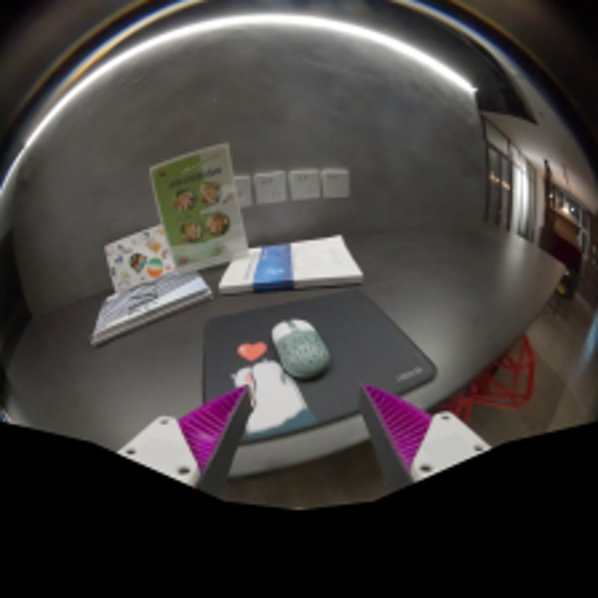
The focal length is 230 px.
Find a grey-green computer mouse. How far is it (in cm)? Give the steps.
Location: (303, 351)
Opposite edges: (282, 357), (318, 339)
Apparent size = sqrt((318 - 282)^2 + (357 - 339)^2) = 40 px
Physical size: about 5.1 cm
Distance = focal length * physical size / apparent size = 230 * 5.1 / 40 = 29.3 cm
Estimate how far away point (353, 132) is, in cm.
58.9
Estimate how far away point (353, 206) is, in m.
0.712
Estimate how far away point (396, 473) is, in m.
0.067
